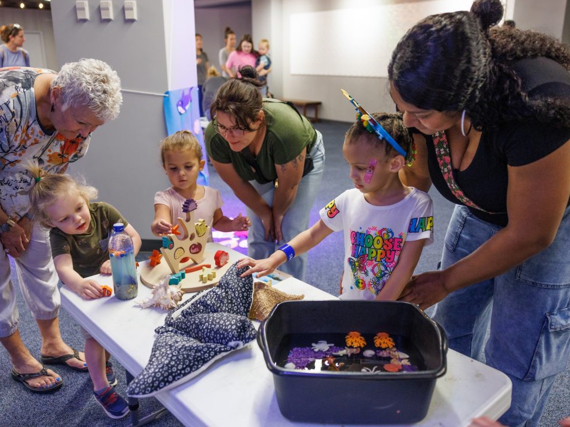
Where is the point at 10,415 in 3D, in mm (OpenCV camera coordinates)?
(-1030, 759, 1839)

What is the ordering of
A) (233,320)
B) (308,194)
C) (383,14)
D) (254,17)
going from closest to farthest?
1. (233,320)
2. (308,194)
3. (383,14)
4. (254,17)

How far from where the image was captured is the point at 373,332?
1.07m

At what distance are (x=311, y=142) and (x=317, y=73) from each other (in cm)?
791

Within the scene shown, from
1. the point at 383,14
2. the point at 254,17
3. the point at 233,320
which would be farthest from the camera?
the point at 254,17

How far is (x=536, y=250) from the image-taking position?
105 centimetres

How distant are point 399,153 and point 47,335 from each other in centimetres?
172

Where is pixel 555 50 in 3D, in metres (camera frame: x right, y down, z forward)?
(0.57, -0.35, 1.02)

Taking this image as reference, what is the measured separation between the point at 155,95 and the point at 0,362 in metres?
1.73

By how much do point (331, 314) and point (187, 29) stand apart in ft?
9.01

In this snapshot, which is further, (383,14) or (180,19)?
(383,14)

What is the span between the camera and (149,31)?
2.99 metres

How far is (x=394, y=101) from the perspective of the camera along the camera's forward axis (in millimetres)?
1036

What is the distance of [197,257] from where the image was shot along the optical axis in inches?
63.7

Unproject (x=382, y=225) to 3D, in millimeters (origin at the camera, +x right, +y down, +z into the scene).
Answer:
(281, 36, 1401)

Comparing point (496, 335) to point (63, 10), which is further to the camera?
point (63, 10)

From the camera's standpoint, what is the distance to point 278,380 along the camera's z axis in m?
0.83

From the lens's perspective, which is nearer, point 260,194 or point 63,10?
point 260,194

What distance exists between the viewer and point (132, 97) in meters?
3.10

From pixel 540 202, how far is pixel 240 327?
2.28 feet

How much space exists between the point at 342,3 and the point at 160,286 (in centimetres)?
857

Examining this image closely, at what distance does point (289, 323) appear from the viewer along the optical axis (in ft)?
3.48

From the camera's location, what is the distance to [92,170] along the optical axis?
3.22 metres
